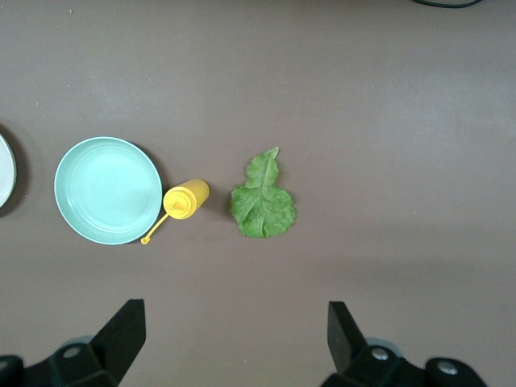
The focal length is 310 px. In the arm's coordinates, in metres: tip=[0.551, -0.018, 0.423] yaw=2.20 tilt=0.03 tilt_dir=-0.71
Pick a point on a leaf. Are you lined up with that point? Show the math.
Leaf: at (264, 211)
Spot straight below the gripper: (258, 200)
Offset right in the picture ≈ 0.011 m
Offset up in the picture ≈ -0.023 m
Picture right, in the arm's axes = (cos(yaw), sin(yaw)) = (cos(2.20), sin(2.20)) = (-0.589, 0.808)
Picture up, in the arm's axes = (-sin(yaw), cos(yaw)) = (-0.808, -0.589)
Move = offset right · picture right + offset up · picture up = 0.011 · (-0.589, 0.808) + (-0.023) · (-0.808, -0.589) = (0.012, 0.022) m
Goal = tip + move = (0.551, -0.018) + (0.012, 0.022) = (0.563, 0.004) m
Length of the move = √(0.012² + 0.022²) = 0.025 m
Lined up (within 0.02 m)? 0.025 ≥ 0.02, so no
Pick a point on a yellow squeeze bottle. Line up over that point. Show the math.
Yellow squeeze bottle: at (183, 199)
Spot straight below the gripper: (258, 200)
Offset right in the picture ≈ -0.100 m
Offset up in the picture ≈ 0.021 m
Picture right, in the arm's axes = (cos(yaw), sin(yaw)) = (cos(2.20), sin(2.20)) = (-0.589, 0.808)
Picture up, in the arm's axes = (-sin(yaw), cos(yaw)) = (-0.808, -0.589)
Move = offset right · picture right + offset up · picture up = -0.100 · (-0.589, 0.808) + 0.021 · (-0.808, -0.589) = (0.042, -0.093) m
Goal = tip + move = (0.551, -0.018) + (0.042, -0.093) = (0.593, -0.111) m
Length of the move = √(0.042² + (-0.093)²) = 0.102 m
Already lined up (within 0.02 m)? 0.102 ≥ 0.02, so no
